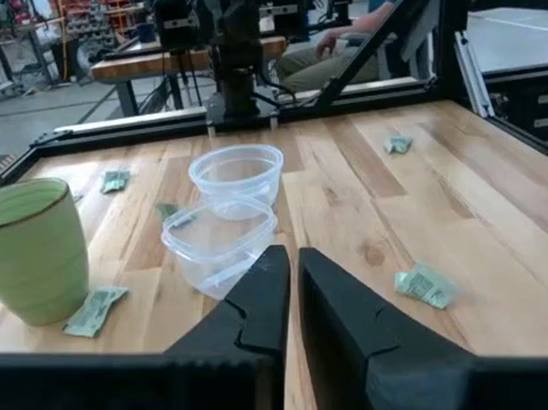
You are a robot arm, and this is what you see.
Operator: distance camera the green cup at pixel (16, 225)
Robot: 32.3cm
Operator: Up or down from the gripper's aim in the wrist cam: how far to the small packet at pixel (419, 284)?
Robot: Down 13.4cm
Operator: What's the remaining forward stroke to the small packet at pixel (419, 284)?
Robot: 21.2cm
Operator: Is the small packet at pixel (419, 284) found on the right side of the jaws from the camera's view?
Robot: Yep
Operator: The green cup at pixel (16, 225) sits on which side of the fingers, left or right?
Robot: Left
